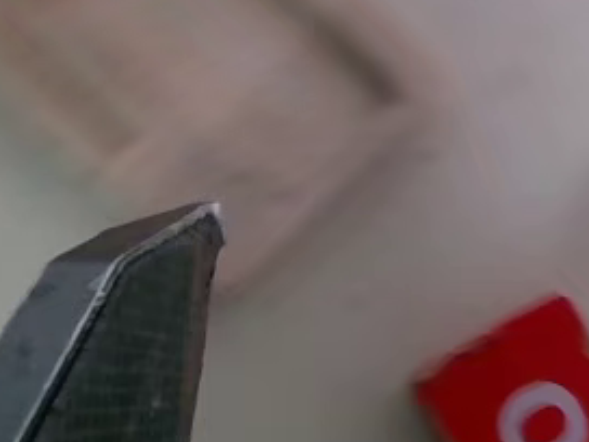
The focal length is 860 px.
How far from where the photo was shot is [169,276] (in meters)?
0.087

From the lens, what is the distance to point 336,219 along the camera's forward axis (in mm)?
154

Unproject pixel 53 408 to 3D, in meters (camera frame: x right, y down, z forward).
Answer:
(-0.017, 0.013, 0.066)

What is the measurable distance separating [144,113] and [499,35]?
6.8 cm

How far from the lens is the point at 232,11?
16.3cm

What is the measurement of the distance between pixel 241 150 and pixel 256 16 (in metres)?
0.027

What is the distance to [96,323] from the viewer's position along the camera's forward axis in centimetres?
7.3

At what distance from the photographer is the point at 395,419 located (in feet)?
0.464

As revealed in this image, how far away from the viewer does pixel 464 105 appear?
0.520 ft

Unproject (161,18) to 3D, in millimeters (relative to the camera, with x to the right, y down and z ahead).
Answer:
(-24, -38, 163)

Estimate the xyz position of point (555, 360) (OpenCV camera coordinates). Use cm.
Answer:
(4.1, 2.2, 13.2)

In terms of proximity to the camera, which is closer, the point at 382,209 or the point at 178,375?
the point at 178,375

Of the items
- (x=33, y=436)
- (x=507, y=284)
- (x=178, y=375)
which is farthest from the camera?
(x=507, y=284)

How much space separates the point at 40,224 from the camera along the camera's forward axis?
0.517 ft

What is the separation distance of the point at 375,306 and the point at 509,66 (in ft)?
0.175

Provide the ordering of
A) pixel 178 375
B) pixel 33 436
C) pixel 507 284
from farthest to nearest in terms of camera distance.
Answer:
pixel 507 284 > pixel 178 375 > pixel 33 436

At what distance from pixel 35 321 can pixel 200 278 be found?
0.026m

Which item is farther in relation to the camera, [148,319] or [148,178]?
[148,178]

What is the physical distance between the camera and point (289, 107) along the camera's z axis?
158 mm

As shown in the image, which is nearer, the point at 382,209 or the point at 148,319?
the point at 148,319

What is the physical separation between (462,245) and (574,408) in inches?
1.40

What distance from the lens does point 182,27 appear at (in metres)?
0.162
